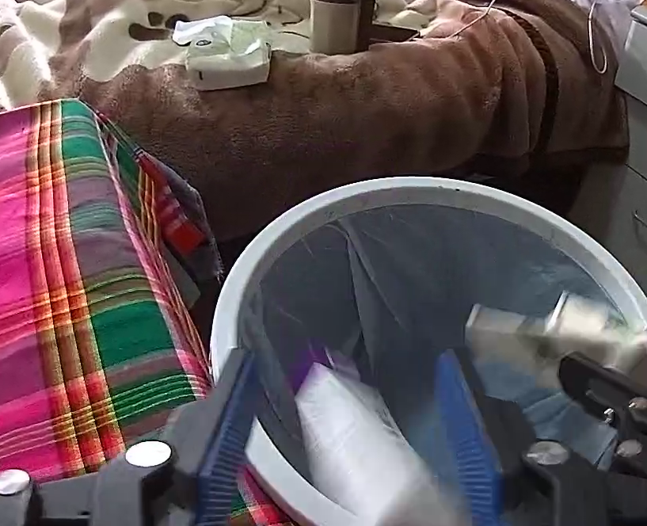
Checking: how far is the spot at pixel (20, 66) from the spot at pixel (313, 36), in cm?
43.1 centimetres
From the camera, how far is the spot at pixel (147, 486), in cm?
6.9 centimetres
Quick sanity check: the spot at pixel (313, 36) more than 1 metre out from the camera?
No
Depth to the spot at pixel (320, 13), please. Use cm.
62.8 centimetres
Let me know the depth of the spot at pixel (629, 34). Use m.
0.683 metres
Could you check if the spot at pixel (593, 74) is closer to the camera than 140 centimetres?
Yes
